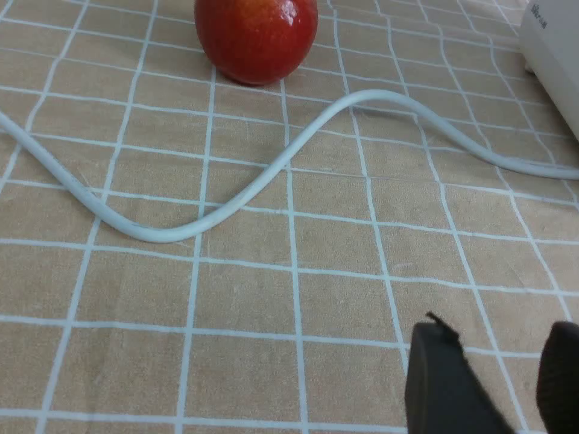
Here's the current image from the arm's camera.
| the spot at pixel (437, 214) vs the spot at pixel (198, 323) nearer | spot at pixel (198, 323) |
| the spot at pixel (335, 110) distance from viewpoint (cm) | 32.5 |
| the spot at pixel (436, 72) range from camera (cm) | 42.6 |
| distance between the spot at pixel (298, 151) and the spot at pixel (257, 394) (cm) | 15.1 |
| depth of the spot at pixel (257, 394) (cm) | 21.3 |
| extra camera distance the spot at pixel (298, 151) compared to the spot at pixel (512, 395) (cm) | 8.3 |
